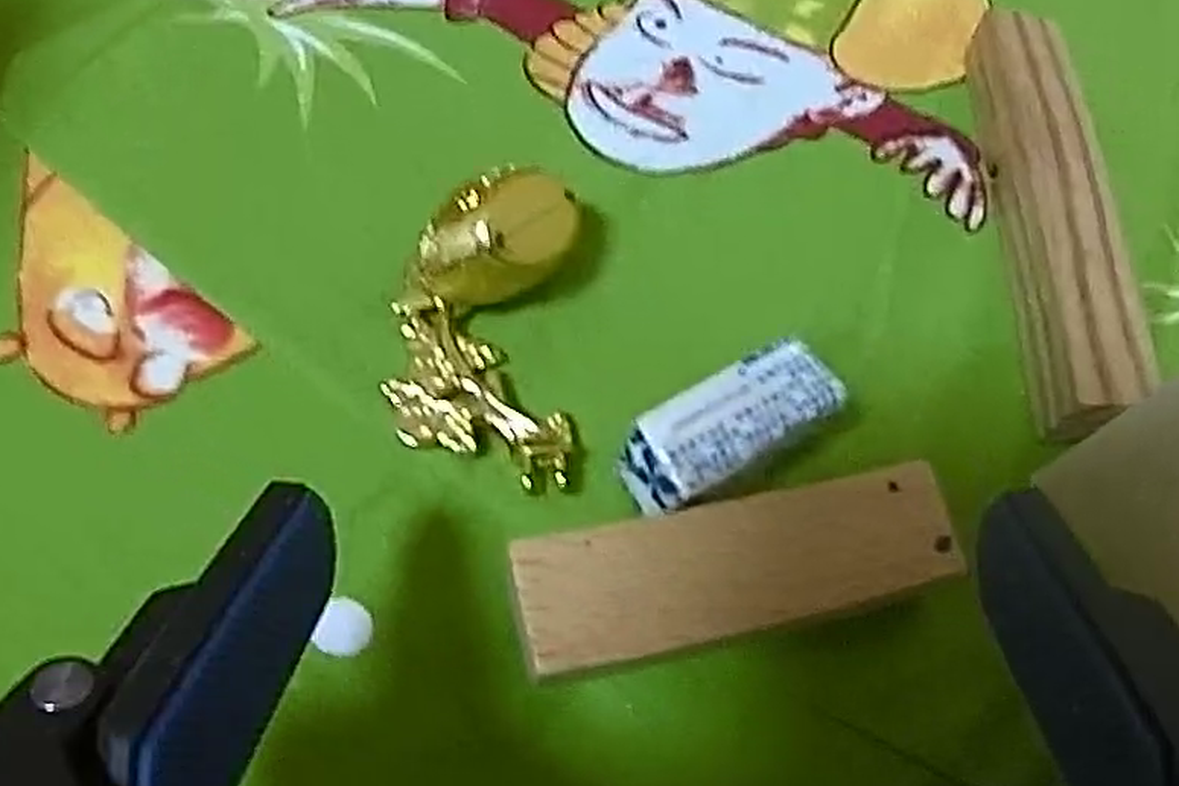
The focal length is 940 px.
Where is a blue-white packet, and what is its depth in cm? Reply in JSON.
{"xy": [738, 424], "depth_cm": 12.9}
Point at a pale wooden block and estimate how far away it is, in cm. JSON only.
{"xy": [729, 567], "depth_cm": 11.7}
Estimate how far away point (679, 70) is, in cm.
18.8
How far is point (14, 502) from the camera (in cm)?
12.7
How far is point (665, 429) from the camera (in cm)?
12.8
